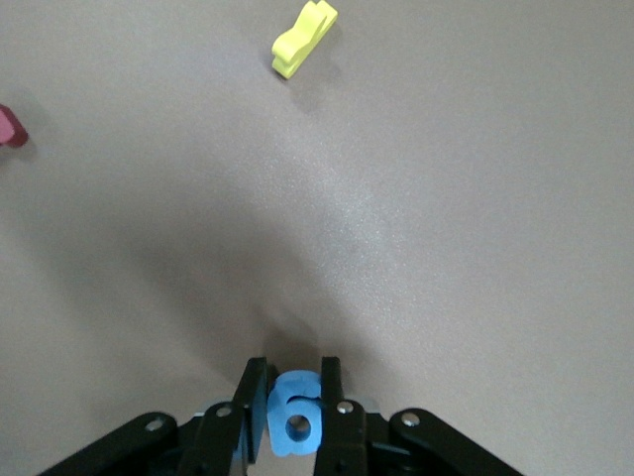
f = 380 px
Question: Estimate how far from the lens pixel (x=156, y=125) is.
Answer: 153 millimeters

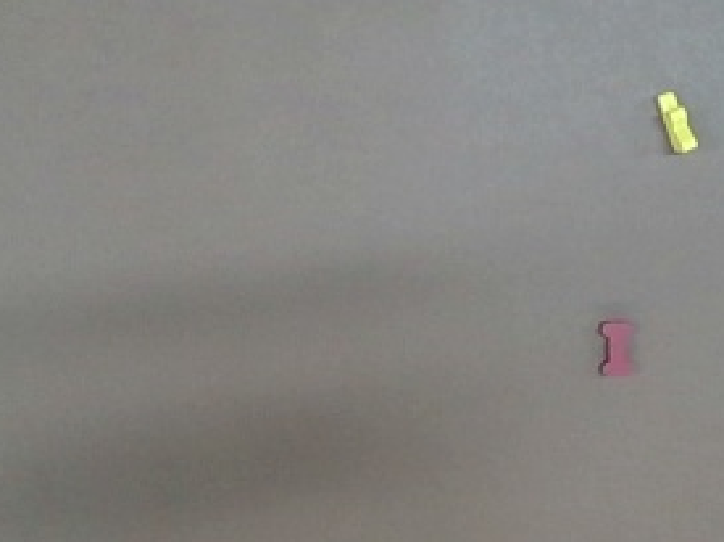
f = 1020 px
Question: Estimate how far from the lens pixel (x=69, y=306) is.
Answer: 607 millimeters

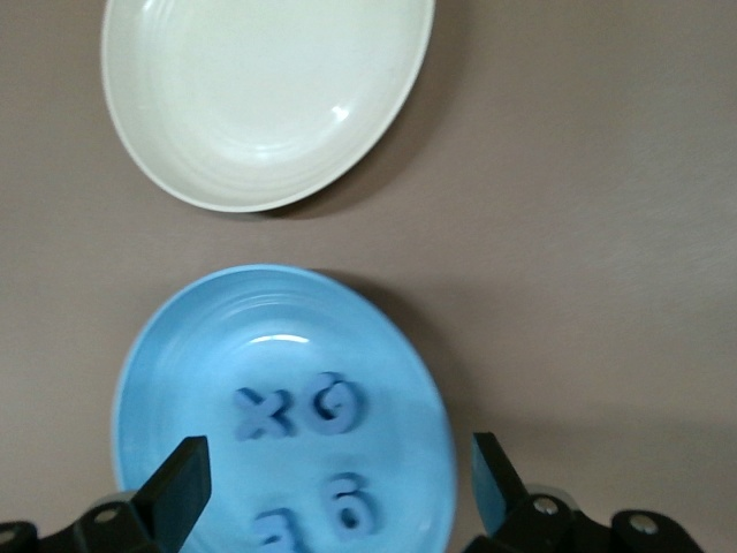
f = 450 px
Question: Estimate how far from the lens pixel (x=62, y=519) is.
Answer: 312 millimeters

